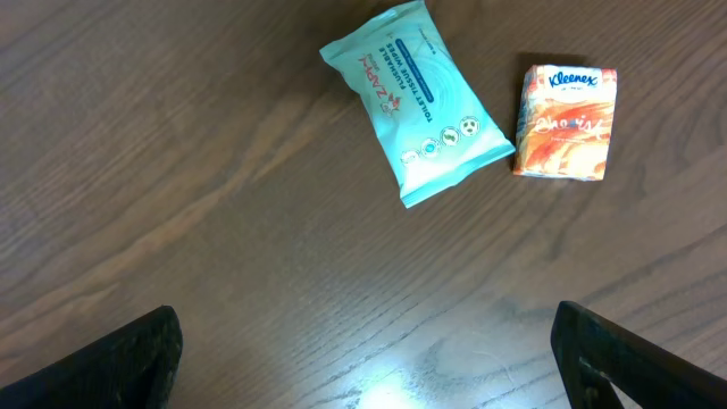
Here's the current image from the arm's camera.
Seen from the camera, the point at <81, 128> lies at a depth of 12.0 inches.
The point at <192, 97> sits 11.7 inches from the camera.
Measured from the camera, the point at <487, 113> is 10.8 inches away.
The point at <581, 28> lies at roughly 10.6 inches from the camera.
Relative to the camera, the point at <376, 297> sits at a depth of 11.0 inches.
Checking the point at <531, 107> against the point at <41, 124>, the one with less depth is the point at <531, 107>.
The straight-line distance between the point at <81, 128> and the point at <192, 97> is 4.0 inches.
